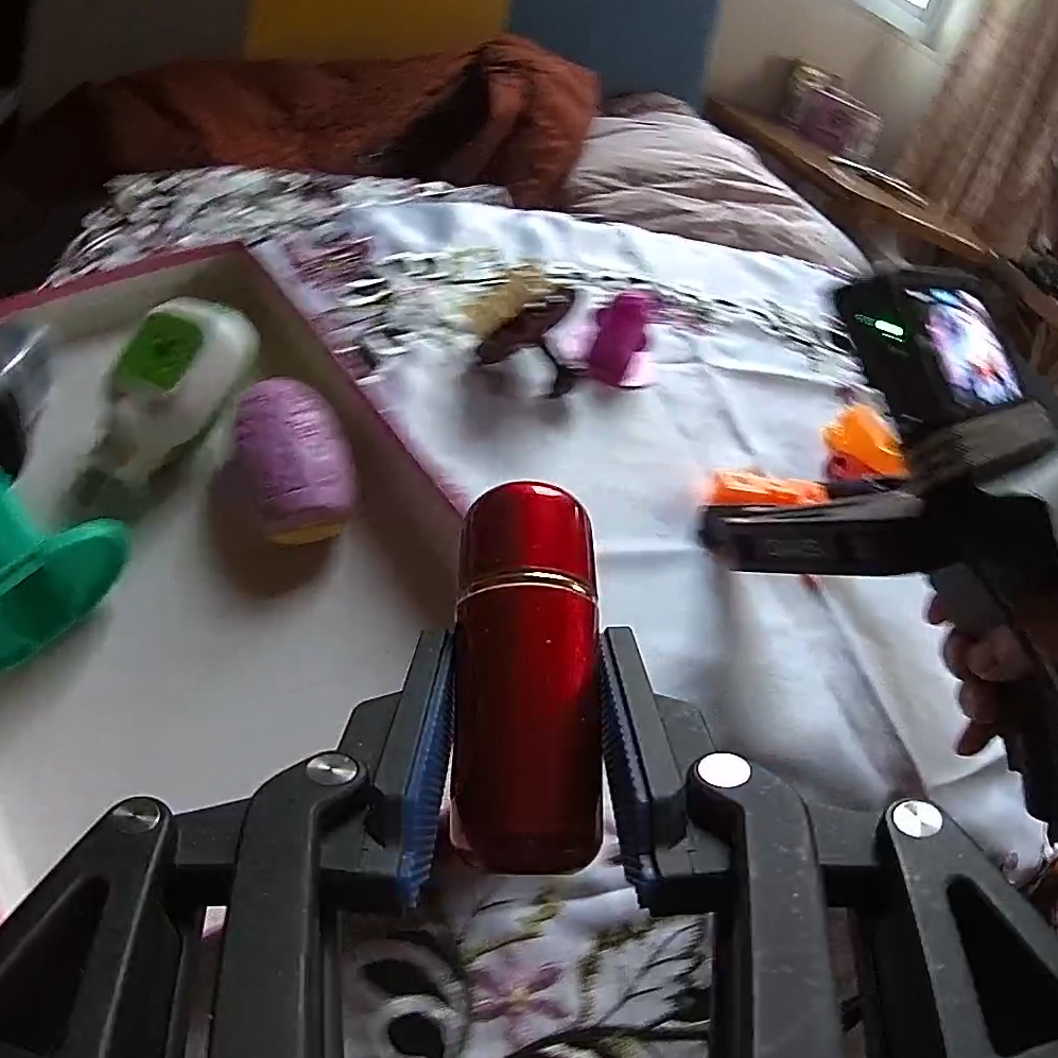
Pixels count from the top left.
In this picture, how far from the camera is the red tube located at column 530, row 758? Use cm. 9 centimeters
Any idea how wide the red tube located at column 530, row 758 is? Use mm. 23 millimeters
